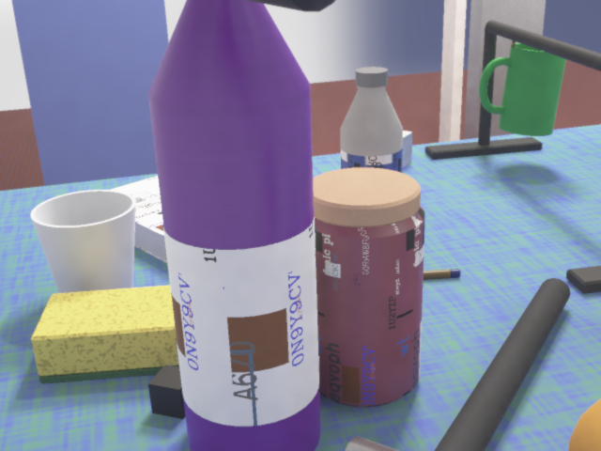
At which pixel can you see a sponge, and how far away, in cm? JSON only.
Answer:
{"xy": [105, 334], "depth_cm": 54.8}

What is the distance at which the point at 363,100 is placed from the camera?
0.685m

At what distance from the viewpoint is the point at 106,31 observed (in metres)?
2.773

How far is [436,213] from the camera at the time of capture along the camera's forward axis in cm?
84.2

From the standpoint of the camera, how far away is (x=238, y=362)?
42.5 centimetres

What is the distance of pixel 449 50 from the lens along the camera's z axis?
2775 millimetres

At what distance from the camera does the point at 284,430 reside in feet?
1.479

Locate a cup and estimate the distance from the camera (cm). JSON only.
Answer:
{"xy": [90, 244], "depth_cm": 61.9}

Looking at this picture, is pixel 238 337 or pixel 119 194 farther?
pixel 119 194

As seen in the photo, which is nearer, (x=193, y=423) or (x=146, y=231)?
(x=193, y=423)

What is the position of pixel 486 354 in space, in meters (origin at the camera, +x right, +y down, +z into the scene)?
(0.144, 0.100, 0.575)

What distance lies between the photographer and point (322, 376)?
0.518m

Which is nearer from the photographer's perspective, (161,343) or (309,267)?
(309,267)

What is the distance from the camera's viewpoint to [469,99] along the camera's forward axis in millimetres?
2070

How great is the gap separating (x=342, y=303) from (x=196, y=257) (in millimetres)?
120

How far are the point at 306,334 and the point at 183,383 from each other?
0.085 m

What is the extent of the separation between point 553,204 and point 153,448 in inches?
22.02

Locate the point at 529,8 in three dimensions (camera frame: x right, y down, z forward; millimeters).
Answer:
(601, -569, 1963)

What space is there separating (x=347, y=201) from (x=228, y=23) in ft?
0.474
